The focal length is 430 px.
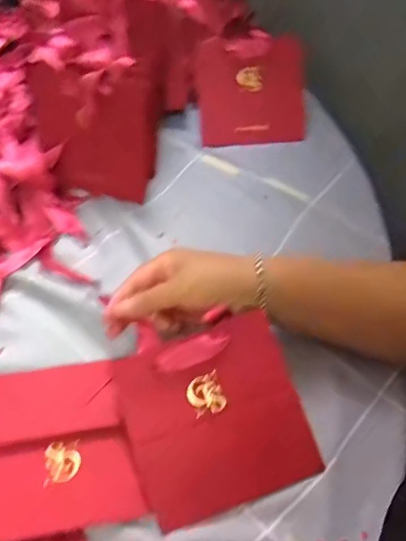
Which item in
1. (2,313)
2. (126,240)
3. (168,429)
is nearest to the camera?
(168,429)

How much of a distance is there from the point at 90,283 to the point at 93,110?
19.8cm

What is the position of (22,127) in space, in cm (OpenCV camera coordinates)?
(-23.4, -18.6, 56.2)

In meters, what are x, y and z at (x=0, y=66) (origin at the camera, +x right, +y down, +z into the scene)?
(-0.297, -0.300, 0.635)

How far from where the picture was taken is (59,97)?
19.43 inches

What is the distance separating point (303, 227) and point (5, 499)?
405mm

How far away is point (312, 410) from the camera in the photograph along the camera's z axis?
1.299 ft

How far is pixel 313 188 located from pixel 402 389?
0.26 meters

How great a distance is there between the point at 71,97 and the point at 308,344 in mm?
374

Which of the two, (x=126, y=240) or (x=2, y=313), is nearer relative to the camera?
(x=2, y=313)

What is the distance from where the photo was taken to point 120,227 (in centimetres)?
51.4

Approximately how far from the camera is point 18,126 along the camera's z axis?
561 mm

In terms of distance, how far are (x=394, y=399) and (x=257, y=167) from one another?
1.027ft

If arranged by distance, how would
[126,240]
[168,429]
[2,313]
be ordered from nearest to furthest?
[168,429]
[2,313]
[126,240]

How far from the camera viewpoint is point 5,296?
46.7cm

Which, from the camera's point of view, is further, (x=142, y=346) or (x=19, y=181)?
(x=19, y=181)

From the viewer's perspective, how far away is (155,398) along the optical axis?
35.9cm

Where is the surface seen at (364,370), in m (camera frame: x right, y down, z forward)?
(0.149, 0.092, 0.398)

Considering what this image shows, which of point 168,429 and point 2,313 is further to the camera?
point 2,313

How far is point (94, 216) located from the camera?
528 mm

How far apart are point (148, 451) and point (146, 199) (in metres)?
0.32

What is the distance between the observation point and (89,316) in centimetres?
43.6

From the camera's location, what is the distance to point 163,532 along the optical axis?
33.6cm
